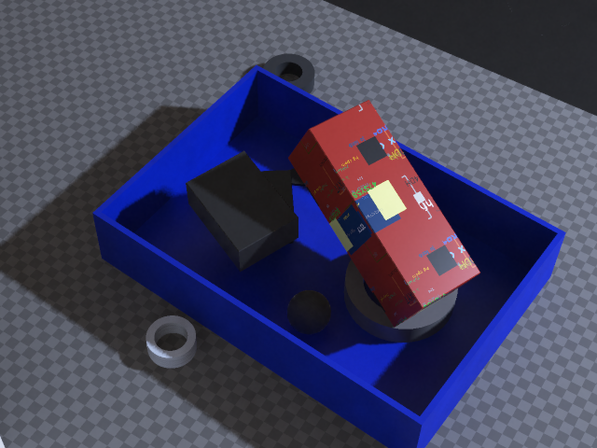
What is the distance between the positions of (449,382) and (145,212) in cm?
37.5

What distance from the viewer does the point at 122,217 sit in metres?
1.11

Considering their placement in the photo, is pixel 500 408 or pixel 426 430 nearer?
pixel 426 430

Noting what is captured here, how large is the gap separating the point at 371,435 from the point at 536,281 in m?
0.22

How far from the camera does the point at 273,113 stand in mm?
1231

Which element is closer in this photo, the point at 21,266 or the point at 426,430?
the point at 426,430

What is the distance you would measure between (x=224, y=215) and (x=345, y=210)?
0.384 feet

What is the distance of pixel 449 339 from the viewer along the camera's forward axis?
107.5cm

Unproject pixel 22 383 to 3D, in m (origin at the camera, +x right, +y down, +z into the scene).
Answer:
(-0.260, 0.150, 1.039)

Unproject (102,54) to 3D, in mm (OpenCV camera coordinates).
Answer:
(-235, -202, 1314)

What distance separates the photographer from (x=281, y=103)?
1.21 metres

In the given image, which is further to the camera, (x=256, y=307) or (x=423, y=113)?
(x=423, y=113)

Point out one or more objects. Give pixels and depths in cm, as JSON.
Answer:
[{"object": "ball", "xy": [309, 312], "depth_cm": 104.4}]

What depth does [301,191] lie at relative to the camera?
118.6 cm

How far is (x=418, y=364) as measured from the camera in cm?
105.7

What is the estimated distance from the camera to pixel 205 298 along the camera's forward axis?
1.04 meters

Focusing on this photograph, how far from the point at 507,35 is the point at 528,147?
148.6cm

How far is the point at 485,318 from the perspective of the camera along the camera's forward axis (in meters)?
1.09
